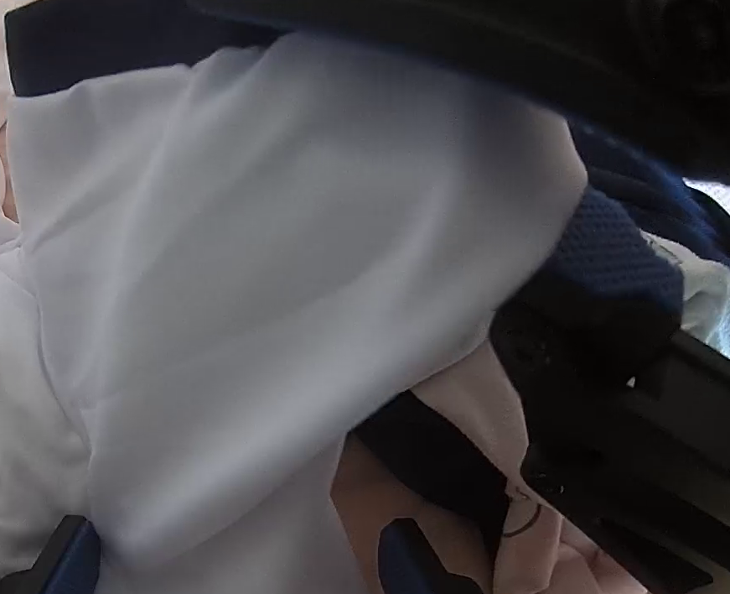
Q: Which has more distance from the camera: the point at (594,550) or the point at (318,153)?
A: The point at (594,550)
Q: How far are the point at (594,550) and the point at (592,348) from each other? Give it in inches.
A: 3 inches
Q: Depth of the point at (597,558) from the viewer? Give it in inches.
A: 5 inches
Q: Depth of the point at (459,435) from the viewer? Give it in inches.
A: 5 inches
